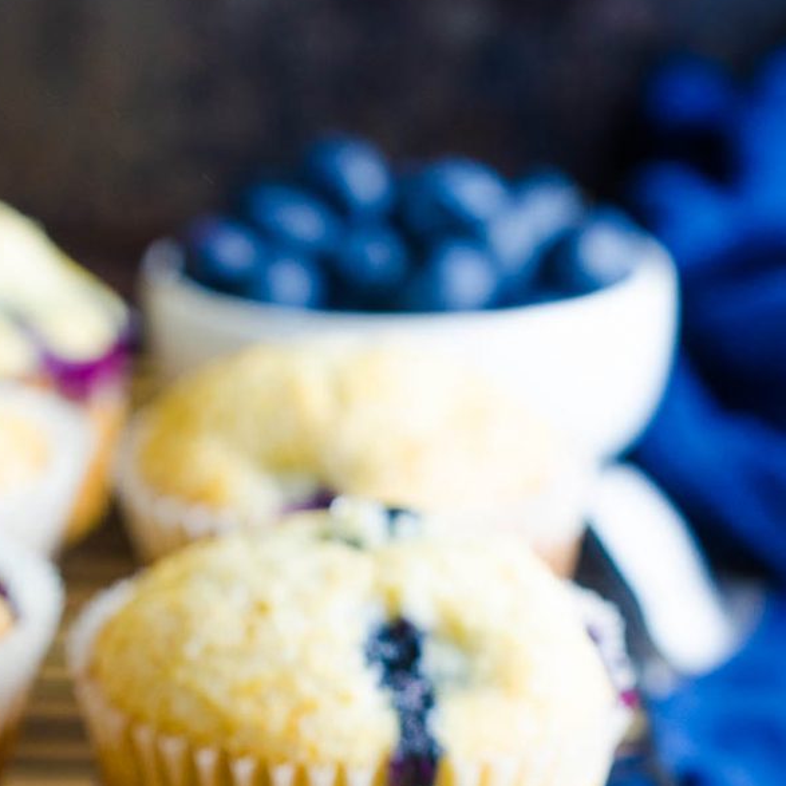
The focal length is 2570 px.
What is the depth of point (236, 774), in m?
0.333
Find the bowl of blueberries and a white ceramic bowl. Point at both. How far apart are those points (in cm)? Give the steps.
Bowl of blueberries: at (430, 280), depth ~ 46.5 cm
White ceramic bowl: at (512, 346), depth ~ 46.4 cm
Difference in the image plane ~ 1.9 cm
Depth difference = 46.5 - 46.4 = 0.1 cm
Straight-line distance = sqrt(difference in the image plane**2 + depth difference**2) = sqrt(1.9**2 + 0.1**2) = 1.9 cm
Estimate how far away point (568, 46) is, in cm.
61.9
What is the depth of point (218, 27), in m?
0.613
